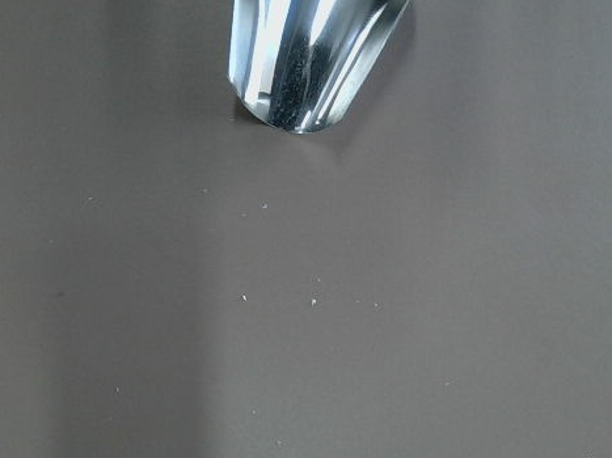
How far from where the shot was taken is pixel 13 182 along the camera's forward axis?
35.8 centimetres

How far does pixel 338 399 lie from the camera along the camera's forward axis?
355 millimetres

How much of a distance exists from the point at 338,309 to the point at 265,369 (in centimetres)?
5.6

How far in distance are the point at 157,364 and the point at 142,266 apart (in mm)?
58

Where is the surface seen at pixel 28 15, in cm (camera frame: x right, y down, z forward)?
(-16.2, -12.5, 36.1)

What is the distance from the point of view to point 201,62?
36.1 cm

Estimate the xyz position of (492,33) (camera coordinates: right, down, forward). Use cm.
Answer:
(11.1, -11.6, 36.1)

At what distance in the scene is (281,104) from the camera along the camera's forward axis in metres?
0.35

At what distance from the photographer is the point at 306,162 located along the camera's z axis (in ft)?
1.18

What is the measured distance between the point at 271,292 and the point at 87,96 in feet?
0.52

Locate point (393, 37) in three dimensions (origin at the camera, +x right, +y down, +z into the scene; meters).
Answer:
(0.052, -0.113, 0.361)

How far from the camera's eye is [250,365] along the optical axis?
1.166 feet

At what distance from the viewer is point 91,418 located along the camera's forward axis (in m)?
0.35

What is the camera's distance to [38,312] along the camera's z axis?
356 millimetres

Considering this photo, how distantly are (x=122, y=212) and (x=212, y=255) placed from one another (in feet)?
0.19

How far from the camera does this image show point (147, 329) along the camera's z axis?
356 millimetres

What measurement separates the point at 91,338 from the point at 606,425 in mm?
310

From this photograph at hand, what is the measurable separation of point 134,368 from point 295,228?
0.12 metres
